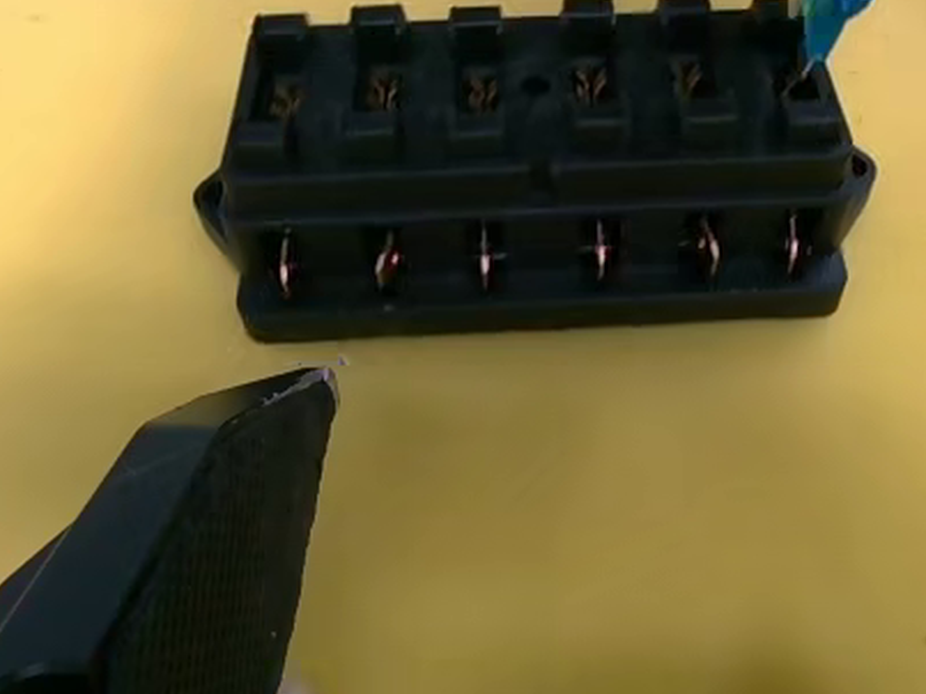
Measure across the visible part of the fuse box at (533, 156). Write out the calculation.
Real span ≈ 5.0 cm
Edges: (526, 16), (542, 328)
Span in pixels = √((542 − 526)² + (328 − 16)²) = 312 px
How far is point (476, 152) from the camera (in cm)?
12.8
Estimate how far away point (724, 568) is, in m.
0.121
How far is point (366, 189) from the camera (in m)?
0.128
